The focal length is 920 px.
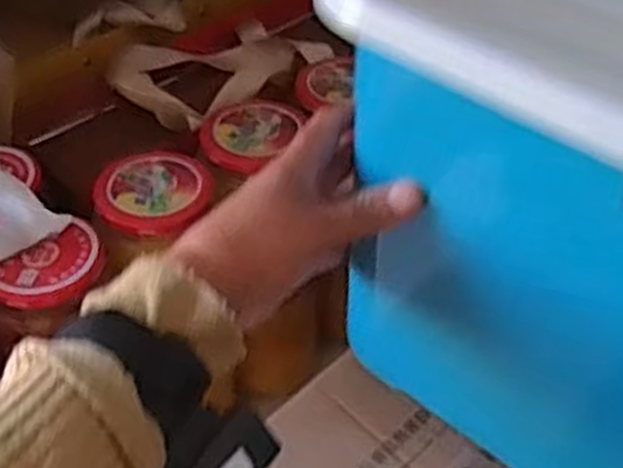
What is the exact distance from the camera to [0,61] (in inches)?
27.00

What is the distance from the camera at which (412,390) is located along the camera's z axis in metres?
0.57

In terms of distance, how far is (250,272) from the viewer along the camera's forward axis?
42.8 cm

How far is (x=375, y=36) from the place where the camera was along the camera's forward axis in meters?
0.40

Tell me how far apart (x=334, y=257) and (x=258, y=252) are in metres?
0.11

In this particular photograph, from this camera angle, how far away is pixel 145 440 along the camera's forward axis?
13.93 inches

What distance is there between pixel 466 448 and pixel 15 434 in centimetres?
32.0

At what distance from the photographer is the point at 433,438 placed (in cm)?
57.8

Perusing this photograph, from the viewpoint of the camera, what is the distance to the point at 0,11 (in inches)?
36.28

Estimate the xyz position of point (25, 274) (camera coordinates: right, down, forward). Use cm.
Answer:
(-18.2, 2.6, 56.9)

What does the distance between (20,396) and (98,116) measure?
507 millimetres

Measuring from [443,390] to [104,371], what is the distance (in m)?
0.27

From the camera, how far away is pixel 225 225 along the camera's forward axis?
0.43 metres

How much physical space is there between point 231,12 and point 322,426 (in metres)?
0.43

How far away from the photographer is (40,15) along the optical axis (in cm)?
94.3

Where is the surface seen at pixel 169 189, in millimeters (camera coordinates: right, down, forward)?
(-99, -31, 634)

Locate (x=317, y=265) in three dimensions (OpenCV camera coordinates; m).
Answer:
(0.002, 0.017, 0.526)
